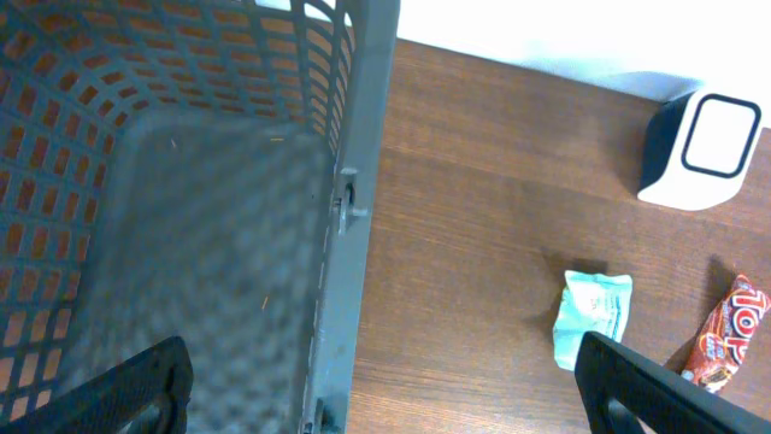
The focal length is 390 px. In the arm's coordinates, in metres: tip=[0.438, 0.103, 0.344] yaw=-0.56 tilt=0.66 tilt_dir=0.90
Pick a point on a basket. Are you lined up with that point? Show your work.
Basket: pixel (194, 107)
Where the gripper would land if lowered vertically: (358, 309)
Offset right in the picture ≈ -0.188 m
Offset up in the picture ≈ 0.220 m
Picture right, in the arm's axes = (cos(yaw), sin(yaw)) = (cos(-0.56), sin(-0.56)) = (0.847, -0.531)
Picture up, in the arm's axes = (-sin(yaw), cos(yaw)) = (0.531, 0.847)
Move = offset right × picture right + offset up × picture up = -0.188 × (0.847, -0.531) + 0.220 × (0.531, 0.847) = (-0.042, 0.286) m
New position = tip + move = (0.438, 0.103) + (-0.042, 0.286) = (0.396, 0.389) m
Distance to move = √((-0.042)² + 0.286²) = 0.289 m
Lined up (within 0.02 m)? 0.289 ≥ 0.02, so no
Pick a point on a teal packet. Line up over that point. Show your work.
Teal packet: pixel (595, 293)
Where the gripper would land if lowered vertically: (358, 309)
Offset right in the picture ≈ 0.266 m
Offset up in the picture ≈ 0.019 m
Picture right, in the arm's axes = (cos(yaw), sin(yaw)) = (cos(-0.56), sin(-0.56)) = (0.847, -0.531)
Picture up, in the arm's axes = (-sin(yaw), cos(yaw)) = (0.531, 0.847)
Move = offset right × picture right + offset up × picture up = 0.266 × (0.847, -0.531) + 0.019 × (0.531, 0.847) = (0.235, -0.125) m
New position = tip + move = (0.438, 0.103) + (0.235, -0.125) = (0.673, -0.022) m
Distance to move = √(0.235² + (-0.125)²) = 0.266 m
Already lined up (within 0.02 m)? 0.266 ≥ 0.02, so no
